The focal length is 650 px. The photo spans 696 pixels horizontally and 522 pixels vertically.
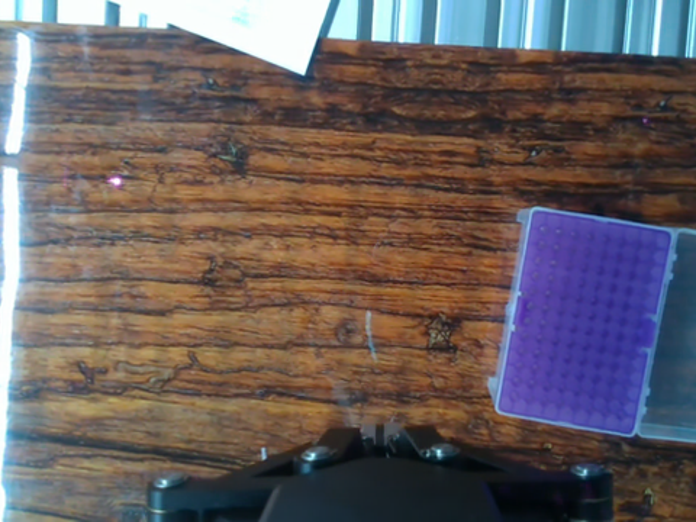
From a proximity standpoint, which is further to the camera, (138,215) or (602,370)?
(138,215)

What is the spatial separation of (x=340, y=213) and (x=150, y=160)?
127 mm

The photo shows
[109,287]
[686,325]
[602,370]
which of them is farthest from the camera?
[109,287]

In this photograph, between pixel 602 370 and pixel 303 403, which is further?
pixel 303 403

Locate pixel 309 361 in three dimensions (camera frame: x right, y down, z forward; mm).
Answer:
(-25, 66, 435)

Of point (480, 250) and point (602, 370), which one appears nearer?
point (602, 370)

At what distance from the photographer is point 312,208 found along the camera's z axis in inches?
16.78

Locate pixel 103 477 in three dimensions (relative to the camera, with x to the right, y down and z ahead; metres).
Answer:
(-0.162, 0.144, 0.451)

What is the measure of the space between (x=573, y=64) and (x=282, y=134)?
0.190 meters

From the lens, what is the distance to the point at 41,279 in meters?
0.443

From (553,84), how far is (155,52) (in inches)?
9.97

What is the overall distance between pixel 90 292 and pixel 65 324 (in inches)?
1.06

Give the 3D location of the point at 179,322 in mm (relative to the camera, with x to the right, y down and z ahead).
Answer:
(-110, 40, 439)

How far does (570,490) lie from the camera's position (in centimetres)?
11.6

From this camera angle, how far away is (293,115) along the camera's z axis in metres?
0.422

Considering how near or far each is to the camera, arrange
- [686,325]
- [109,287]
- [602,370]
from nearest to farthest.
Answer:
[602,370], [686,325], [109,287]

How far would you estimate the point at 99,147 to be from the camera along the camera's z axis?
43.4 cm

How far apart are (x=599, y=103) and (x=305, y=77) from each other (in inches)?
7.40

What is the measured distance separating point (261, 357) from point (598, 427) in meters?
0.215

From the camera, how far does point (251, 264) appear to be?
0.432m

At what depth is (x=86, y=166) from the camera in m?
0.435

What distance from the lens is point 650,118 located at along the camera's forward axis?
1.327 feet

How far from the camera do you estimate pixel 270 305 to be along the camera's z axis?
433mm
